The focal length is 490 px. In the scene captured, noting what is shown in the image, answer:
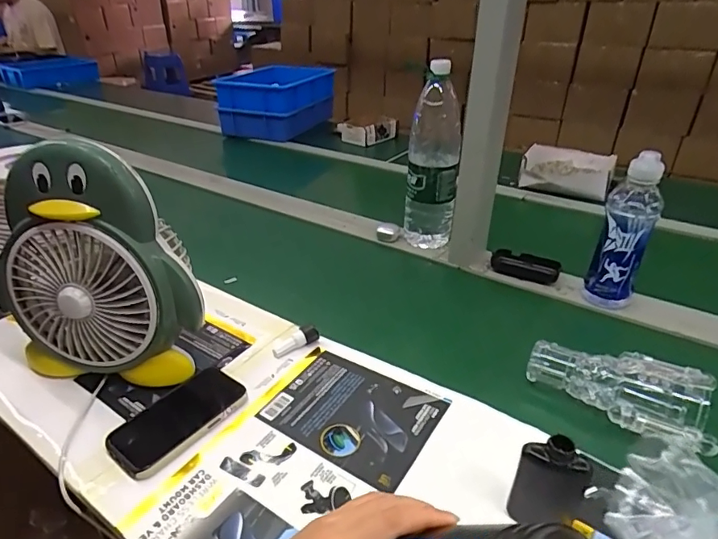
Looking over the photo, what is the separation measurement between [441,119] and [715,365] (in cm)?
54.8

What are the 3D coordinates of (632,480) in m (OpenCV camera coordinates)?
(0.130, 0.100, 0.239)

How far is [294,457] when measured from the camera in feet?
1.70

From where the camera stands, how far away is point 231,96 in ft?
5.29

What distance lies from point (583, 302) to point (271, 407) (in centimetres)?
51.8

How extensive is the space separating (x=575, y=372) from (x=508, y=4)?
18.60 inches

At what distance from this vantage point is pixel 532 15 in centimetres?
240.7

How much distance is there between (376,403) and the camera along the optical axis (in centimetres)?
58.3

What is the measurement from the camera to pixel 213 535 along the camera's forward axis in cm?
43.8

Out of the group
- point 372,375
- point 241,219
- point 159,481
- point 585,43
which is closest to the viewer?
point 159,481

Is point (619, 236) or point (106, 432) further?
point (619, 236)

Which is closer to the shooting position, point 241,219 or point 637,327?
point 637,327

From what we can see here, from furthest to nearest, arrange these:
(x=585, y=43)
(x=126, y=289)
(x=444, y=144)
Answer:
(x=585, y=43) → (x=444, y=144) → (x=126, y=289)

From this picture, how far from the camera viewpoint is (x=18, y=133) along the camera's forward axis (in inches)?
74.73

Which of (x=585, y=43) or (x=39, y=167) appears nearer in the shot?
(x=39, y=167)

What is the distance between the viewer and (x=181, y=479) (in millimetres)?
489

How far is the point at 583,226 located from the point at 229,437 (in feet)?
2.96

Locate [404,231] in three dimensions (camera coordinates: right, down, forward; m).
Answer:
(0.088, -0.074, 0.964)

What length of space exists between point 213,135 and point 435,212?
45.54 inches

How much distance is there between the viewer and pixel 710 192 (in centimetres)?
110.1

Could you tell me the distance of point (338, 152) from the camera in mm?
1507

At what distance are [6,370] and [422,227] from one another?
71.0 centimetres

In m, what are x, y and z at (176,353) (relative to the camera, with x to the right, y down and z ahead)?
(-0.230, 0.105, 0.600)
